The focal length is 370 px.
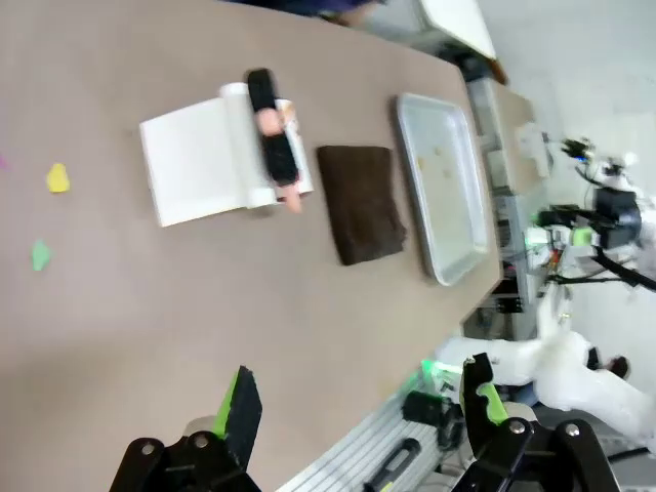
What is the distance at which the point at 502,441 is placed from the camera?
3.22 inches

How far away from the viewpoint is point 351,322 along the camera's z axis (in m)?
0.505

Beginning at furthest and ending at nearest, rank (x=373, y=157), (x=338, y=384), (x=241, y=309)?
(x=373, y=157)
(x=338, y=384)
(x=241, y=309)

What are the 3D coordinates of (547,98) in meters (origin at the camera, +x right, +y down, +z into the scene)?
(2.046, -1.421, 2.839)

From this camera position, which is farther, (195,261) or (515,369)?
(515,369)

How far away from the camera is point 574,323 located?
10.352 ft

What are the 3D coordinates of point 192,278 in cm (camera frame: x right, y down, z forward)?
(-13.2, 2.6, 34.4)

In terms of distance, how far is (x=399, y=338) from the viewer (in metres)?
0.588

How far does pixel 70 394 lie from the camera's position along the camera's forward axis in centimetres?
24.7

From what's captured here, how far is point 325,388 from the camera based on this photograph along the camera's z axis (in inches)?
18.25

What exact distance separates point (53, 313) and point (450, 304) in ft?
2.218

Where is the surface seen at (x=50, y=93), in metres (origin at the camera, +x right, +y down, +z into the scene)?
(-0.245, -0.139, 0.241)

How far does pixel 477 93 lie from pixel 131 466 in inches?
150.65

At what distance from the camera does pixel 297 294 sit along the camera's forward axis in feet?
1.444

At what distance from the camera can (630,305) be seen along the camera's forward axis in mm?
2689

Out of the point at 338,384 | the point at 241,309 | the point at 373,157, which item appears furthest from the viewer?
the point at 373,157

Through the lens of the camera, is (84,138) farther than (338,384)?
No

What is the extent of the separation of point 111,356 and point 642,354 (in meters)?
4.196

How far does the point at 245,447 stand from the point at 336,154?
438mm

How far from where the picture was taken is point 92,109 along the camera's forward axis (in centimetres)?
27.3

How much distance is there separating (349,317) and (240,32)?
15.78 inches

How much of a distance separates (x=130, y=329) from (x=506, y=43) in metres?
3.849

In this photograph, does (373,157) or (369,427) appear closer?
(373,157)
